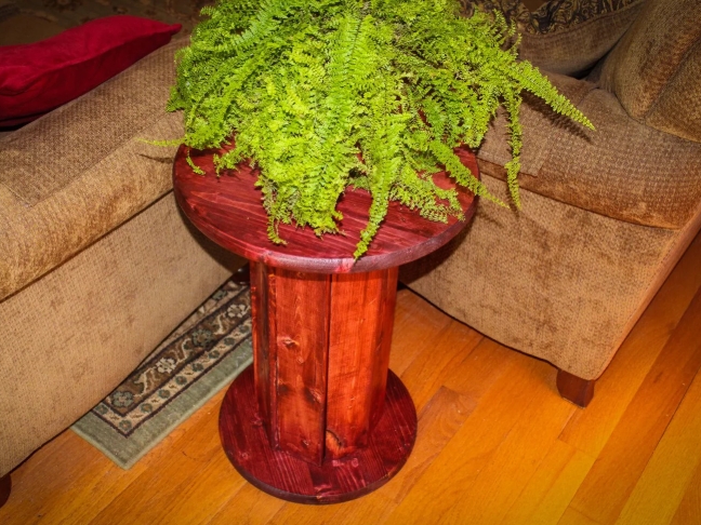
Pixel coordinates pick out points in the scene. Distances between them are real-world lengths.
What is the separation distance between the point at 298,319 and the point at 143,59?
64 centimetres

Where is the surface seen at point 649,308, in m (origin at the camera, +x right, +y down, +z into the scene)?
(0.82, 0.13, 2.02)

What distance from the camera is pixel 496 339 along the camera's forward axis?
5.89 feet

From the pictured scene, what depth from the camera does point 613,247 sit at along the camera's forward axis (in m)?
1.46

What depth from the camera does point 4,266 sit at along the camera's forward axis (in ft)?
3.81

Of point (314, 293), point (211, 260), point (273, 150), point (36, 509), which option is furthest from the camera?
point (211, 260)

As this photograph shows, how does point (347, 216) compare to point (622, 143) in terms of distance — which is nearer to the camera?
point (347, 216)

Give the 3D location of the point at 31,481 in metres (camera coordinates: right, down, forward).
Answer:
(-0.67, 0.46, 1.54)

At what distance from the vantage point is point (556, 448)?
166 cm

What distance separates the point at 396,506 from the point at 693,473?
66cm

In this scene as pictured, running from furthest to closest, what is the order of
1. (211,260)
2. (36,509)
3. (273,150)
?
(211,260), (36,509), (273,150)

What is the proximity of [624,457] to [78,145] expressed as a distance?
4.31 ft

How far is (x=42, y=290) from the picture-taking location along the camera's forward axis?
1.33m

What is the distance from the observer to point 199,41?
3.61ft

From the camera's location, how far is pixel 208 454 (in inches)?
63.6

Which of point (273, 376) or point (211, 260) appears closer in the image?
point (273, 376)

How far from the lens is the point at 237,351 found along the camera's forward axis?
1.85 metres

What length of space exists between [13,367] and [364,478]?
72 cm

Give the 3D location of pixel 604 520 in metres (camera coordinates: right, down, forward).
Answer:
(0.53, 0.54, 1.52)

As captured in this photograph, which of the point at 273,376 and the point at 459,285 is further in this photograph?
the point at 459,285

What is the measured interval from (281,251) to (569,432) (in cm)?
97

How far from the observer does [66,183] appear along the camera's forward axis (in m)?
1.24

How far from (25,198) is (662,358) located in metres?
1.53
